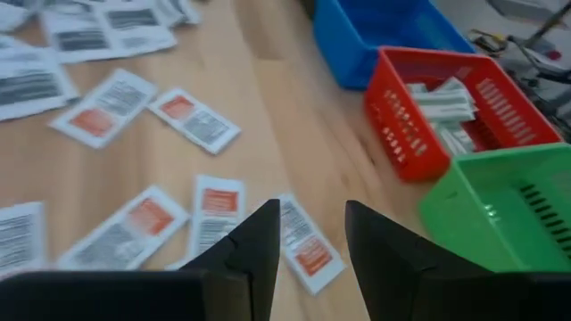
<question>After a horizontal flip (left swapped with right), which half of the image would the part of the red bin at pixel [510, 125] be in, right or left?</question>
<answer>left</answer>
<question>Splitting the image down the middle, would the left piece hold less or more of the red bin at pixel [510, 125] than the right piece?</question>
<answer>less</answer>
